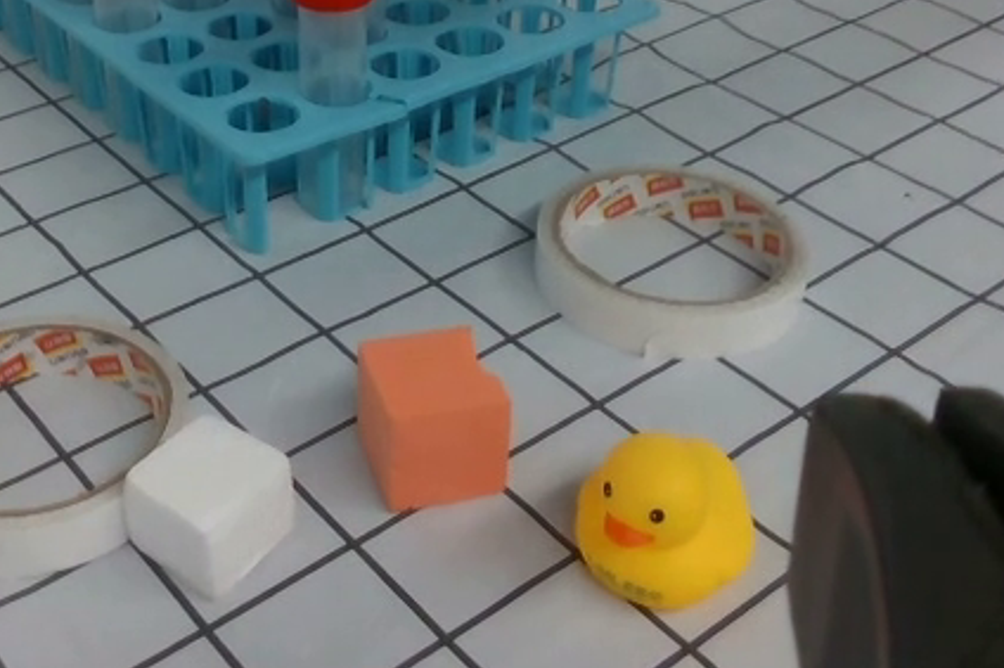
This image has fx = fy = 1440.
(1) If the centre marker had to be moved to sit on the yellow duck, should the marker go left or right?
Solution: Right
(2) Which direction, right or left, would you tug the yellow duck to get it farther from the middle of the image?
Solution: Right
